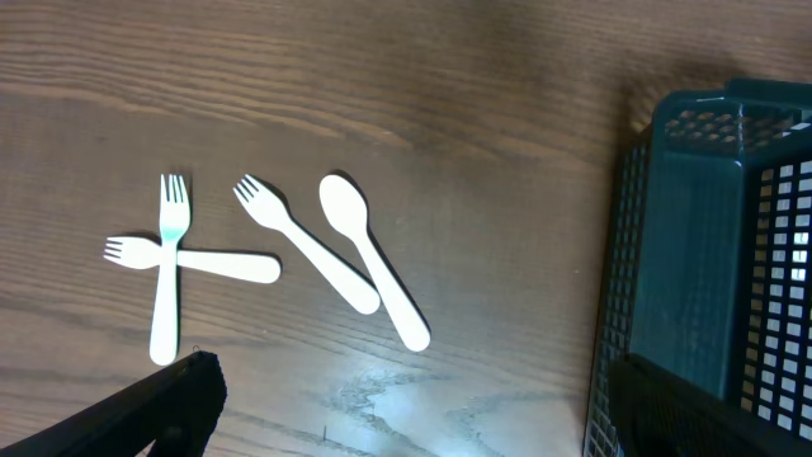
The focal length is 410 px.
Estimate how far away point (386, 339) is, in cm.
34.2
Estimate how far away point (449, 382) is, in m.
0.34
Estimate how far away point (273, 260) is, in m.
0.35
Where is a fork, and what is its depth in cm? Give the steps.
Position in the image: (267, 208)
Edge pixels: (240, 183), (374, 310)
Span in the image = sqrt((374 - 240)^2 + (310 - 183)^2) = 185 px
Real span: about 15.9 cm
Distance = focal length * real span / span in the image = 410 * 15.9 / 185 = 35.2 cm
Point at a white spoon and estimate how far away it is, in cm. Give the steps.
Position in the image: (343, 202)
Edge pixels: (328, 175), (416, 351)
Span in the image = sqrt((416 - 328)^2 + (351 - 175)^2) = 197 px
Real span: about 16.3 cm
Distance = focal length * real span / span in the image = 410 * 16.3 / 197 = 33.9 cm
